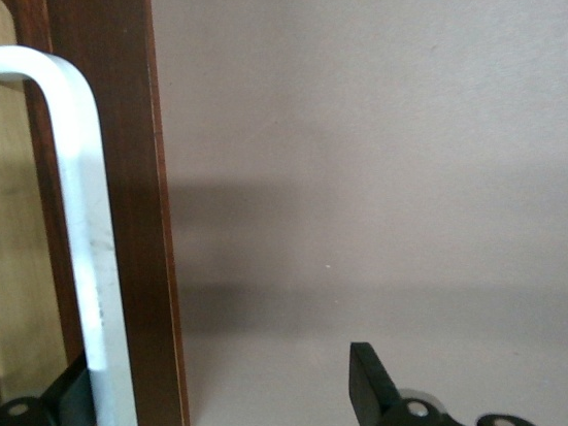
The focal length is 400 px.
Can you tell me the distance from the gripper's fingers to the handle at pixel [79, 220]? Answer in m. About 0.089 meters
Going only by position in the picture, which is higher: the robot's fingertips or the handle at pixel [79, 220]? The handle at pixel [79, 220]
